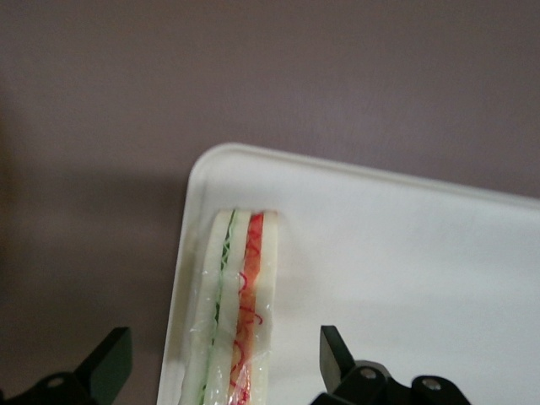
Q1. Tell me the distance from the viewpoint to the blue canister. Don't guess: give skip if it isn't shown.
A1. skip

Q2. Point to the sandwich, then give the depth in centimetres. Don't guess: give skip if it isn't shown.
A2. [232, 313], 21.4 centimeters

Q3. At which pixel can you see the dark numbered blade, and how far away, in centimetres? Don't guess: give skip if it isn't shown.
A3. skip

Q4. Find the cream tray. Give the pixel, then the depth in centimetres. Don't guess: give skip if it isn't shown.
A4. [405, 279], 28.3 centimeters

